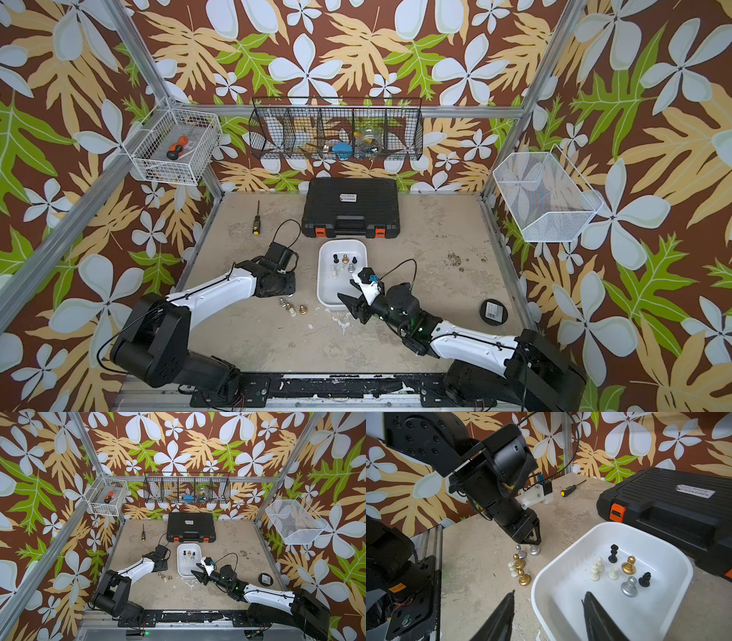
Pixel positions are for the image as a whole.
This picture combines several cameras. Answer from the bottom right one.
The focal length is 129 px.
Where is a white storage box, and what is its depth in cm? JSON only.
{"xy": [563, 602], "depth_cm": 24.6}
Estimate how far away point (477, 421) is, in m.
0.483
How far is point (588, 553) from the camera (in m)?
0.304
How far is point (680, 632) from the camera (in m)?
0.191
